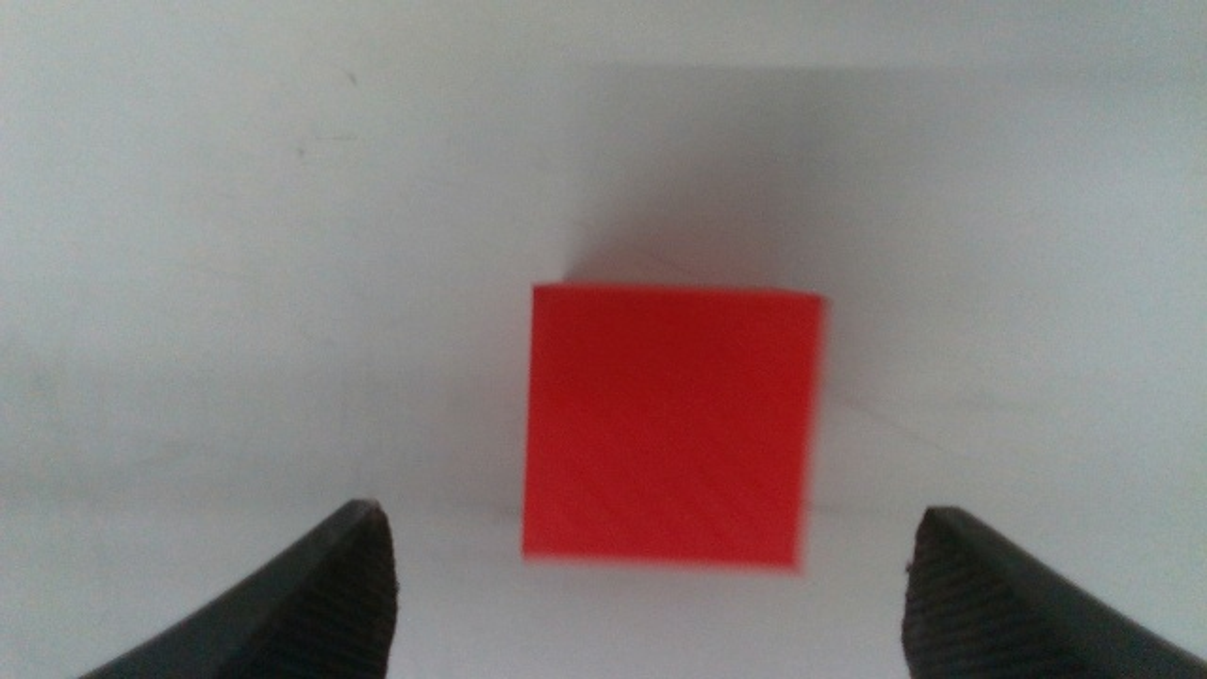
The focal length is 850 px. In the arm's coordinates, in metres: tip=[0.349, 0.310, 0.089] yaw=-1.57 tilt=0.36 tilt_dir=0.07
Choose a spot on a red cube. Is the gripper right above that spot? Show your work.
Red cube: at (672, 389)
Where the gripper would land: (641, 535)
Offset right in the image ≈ 0.005 m
Offset up in the image ≈ 0.025 m
Image right, in the arm's axes = (cos(yaw), sin(yaw)) = (cos(-1.57), sin(-1.57)) = (0.001, -1.000)
Image up, in the arm's axes = (-sin(yaw), cos(yaw)) = (1.000, 0.001)
Move = offset right · image right + offset up · image up = 0.005 · (0.001, -1.000) + 0.025 · (1.000, 0.001) = (0.025, -0.005) m
New position = tip + move = (0.349, 0.310) + (0.025, -0.005) = (0.374, 0.305) m
Length of the move = √(0.025² + (-0.005)²) = 0.025 m
Lined up (within 0.02 m)? 0.025 ≥ 0.02, so no
